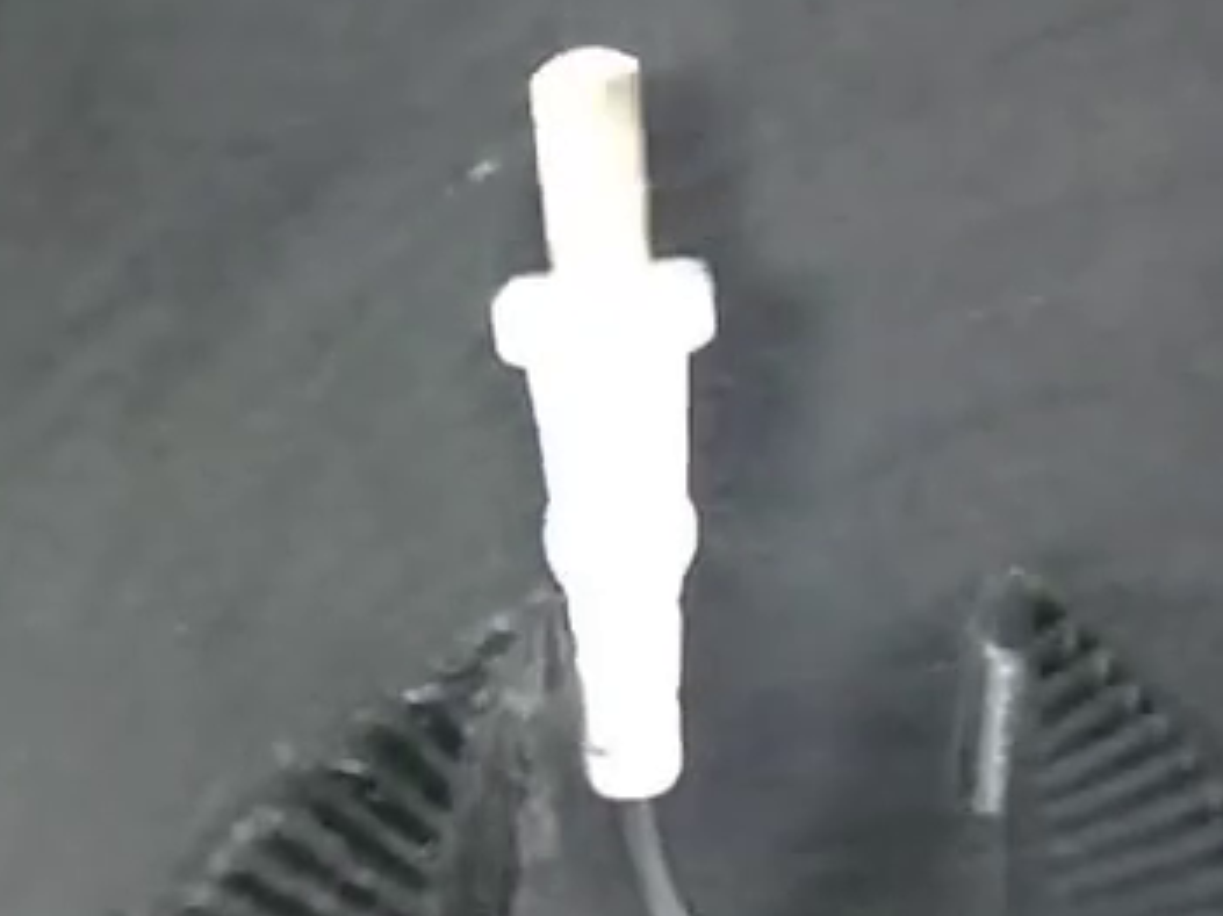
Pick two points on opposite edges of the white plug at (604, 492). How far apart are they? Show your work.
Real size ≈ 6.2 cm
Edge pixels: (604, 50), (604, 795)
Size in pixels = 795 - 50 = 745 px
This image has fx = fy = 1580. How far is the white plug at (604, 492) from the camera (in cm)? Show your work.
Depth = focal length * real size / size in pixels = 1580 * 6.2 / 745 = 13.1 cm
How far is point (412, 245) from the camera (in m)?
0.124
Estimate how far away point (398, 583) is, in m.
0.134
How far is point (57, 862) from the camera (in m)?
0.141
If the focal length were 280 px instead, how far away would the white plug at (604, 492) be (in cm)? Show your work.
Depth = focal length * real size / size in pixels = 280 * 6.2 / 745 = 2.3 cm
